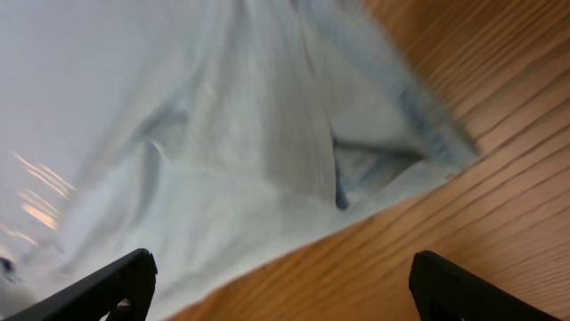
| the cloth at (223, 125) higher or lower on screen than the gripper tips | higher |
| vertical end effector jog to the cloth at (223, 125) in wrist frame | 1.7 cm up |
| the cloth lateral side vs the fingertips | left |
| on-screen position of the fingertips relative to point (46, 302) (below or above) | above |
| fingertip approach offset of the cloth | 9.8 cm |
